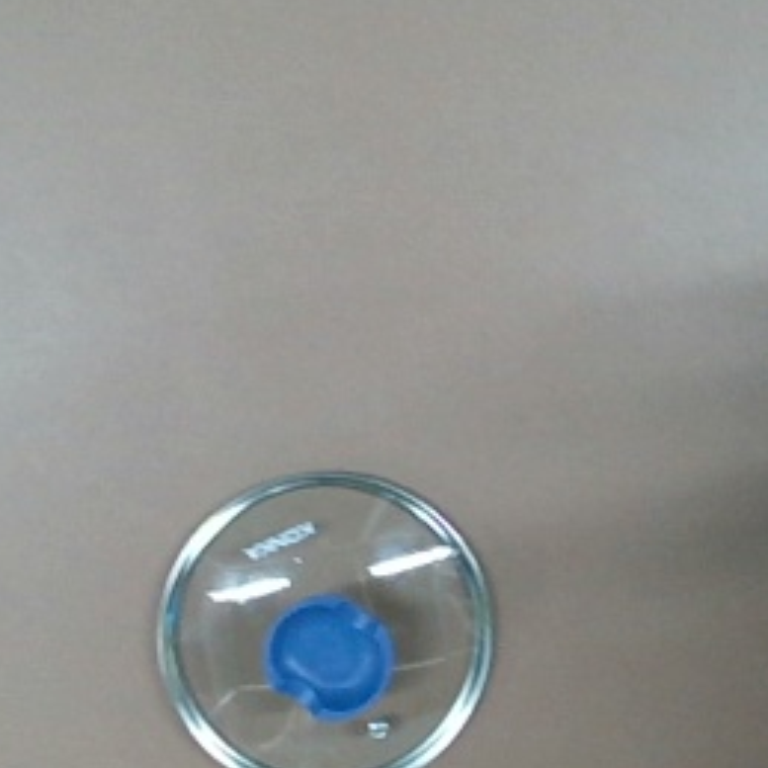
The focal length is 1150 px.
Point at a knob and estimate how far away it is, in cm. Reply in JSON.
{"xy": [327, 650], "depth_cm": 55.0}
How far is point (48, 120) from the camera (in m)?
0.580
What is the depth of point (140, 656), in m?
0.606
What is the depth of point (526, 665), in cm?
61.4
